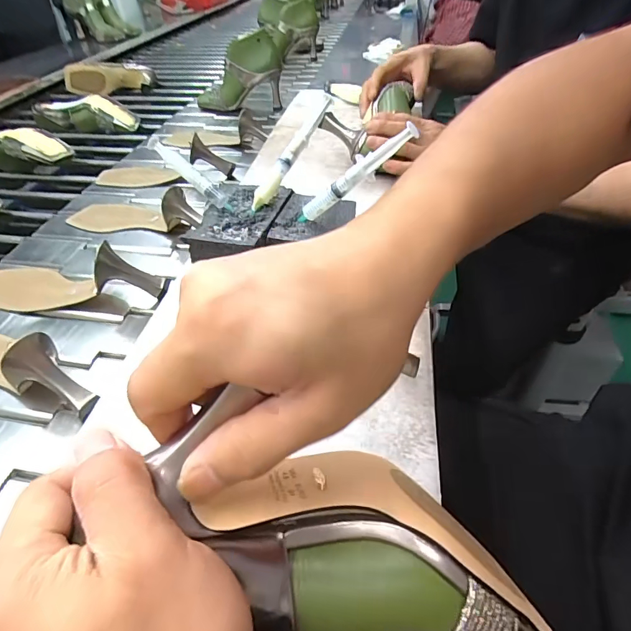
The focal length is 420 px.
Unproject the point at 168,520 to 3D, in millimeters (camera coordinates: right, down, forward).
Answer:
(-53, 74, 150)

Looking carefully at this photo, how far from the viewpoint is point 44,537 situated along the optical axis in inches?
5.81

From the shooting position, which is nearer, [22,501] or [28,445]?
[22,501]

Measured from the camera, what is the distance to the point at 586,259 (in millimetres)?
705

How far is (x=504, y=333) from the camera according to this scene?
794 millimetres

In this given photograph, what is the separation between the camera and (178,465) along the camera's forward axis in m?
0.170

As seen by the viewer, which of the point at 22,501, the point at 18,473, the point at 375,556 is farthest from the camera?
the point at 18,473

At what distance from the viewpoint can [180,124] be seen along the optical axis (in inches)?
36.40

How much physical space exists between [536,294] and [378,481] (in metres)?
0.659

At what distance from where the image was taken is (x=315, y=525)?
0.605 feet

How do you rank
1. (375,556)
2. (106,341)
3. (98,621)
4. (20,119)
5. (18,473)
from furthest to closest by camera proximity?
(20,119) > (106,341) > (18,473) > (375,556) > (98,621)

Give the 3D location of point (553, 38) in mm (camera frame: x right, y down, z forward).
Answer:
(350, -407, 616)

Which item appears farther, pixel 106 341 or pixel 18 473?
pixel 106 341

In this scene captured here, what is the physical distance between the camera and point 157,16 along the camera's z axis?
2.011 meters

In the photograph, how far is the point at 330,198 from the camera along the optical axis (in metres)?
0.404

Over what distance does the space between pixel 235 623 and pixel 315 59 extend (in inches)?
59.40

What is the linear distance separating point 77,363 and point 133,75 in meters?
0.988

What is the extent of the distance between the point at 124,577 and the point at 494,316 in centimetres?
75.6

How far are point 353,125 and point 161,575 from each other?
742 mm

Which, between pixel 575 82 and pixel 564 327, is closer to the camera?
pixel 575 82

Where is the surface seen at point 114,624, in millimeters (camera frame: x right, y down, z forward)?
(-58, 89, 121)

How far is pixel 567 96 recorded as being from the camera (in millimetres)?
233

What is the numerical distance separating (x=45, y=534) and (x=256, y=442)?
0.264ft
